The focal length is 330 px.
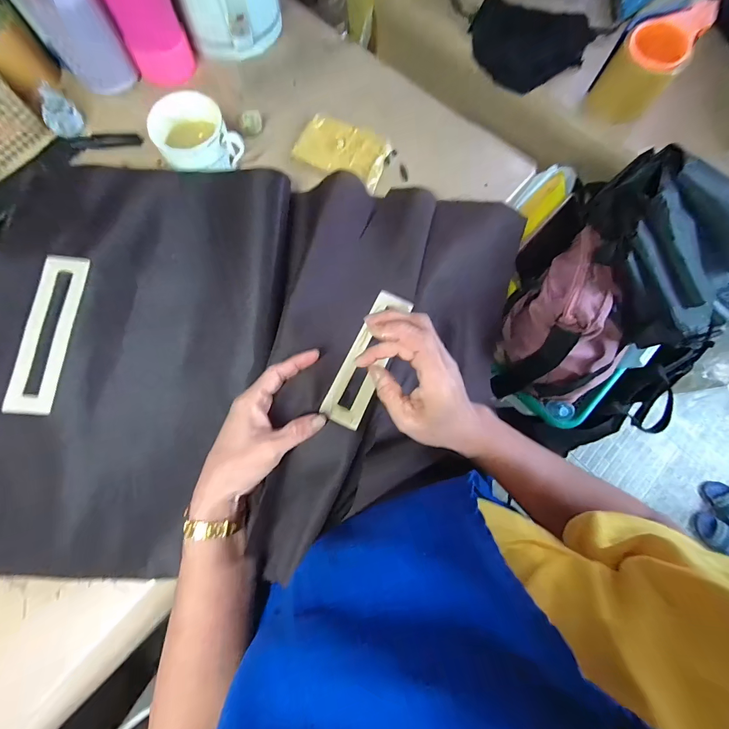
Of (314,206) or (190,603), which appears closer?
(190,603)

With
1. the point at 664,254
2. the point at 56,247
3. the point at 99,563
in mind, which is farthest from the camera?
the point at 664,254

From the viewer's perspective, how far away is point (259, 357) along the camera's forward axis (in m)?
0.364

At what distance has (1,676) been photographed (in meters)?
0.363

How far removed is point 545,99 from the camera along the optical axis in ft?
1.794

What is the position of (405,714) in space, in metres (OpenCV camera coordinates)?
(0.019, 0.164, 0.156)

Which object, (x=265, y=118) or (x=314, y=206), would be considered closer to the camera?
(x=314, y=206)

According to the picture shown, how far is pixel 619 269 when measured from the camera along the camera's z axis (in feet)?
1.395

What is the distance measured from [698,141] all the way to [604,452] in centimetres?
99.1

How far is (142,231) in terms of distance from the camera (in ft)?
1.234

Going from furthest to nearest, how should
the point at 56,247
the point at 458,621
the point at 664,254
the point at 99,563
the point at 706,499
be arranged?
the point at 706,499 → the point at 664,254 → the point at 56,247 → the point at 99,563 → the point at 458,621

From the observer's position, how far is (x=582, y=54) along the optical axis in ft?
1.809

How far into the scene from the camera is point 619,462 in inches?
48.03

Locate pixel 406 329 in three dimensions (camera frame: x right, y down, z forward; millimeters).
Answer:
(31, -27, 251)

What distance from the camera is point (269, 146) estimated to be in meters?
0.458

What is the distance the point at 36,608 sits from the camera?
32.9 cm

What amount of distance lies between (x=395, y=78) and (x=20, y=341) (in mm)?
567

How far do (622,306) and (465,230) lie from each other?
23.1 centimetres

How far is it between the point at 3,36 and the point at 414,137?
1.776 ft

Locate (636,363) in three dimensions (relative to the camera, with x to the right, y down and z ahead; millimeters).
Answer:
(432, -1, 529)

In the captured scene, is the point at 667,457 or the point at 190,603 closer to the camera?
the point at 190,603

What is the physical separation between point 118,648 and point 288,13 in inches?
35.49

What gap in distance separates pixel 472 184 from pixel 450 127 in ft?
0.278
